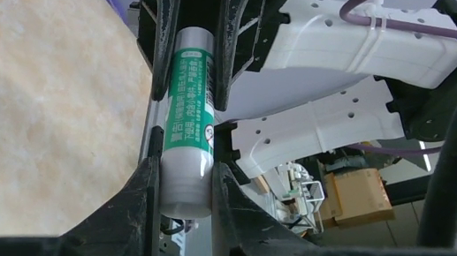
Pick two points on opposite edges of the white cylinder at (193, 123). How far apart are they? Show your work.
Real size ≈ 1.8 cm
Edges: (166, 122), (213, 124)
Size in the image = √((213 − 166)² + (124 − 122)²) = 47 px
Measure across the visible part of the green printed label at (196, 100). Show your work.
Real size ≈ 1.6 cm
Edges: (170, 99), (211, 101)
Size in the image = √((211 − 170)² + (101 − 99)²) = 41 px
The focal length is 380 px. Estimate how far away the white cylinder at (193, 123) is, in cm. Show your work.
Distance = focal length × real size ÷ size in the image = 380 × 1.8 ÷ 47 = 14.6 cm
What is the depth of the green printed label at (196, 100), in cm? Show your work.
Distance = focal length × real size ÷ size in the image = 380 × 1.6 ÷ 41 = 14.8 cm
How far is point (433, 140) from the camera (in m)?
0.413
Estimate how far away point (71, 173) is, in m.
0.440
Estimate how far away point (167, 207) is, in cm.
13.1
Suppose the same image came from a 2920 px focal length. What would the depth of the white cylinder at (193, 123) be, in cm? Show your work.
Distance = focal length × real size ÷ size in the image = 2920 × 1.8 ÷ 47 = 111.8 cm
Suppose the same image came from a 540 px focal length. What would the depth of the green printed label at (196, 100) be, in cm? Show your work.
Distance = focal length × real size ÷ size in the image = 540 × 1.6 ÷ 41 = 21.1 cm
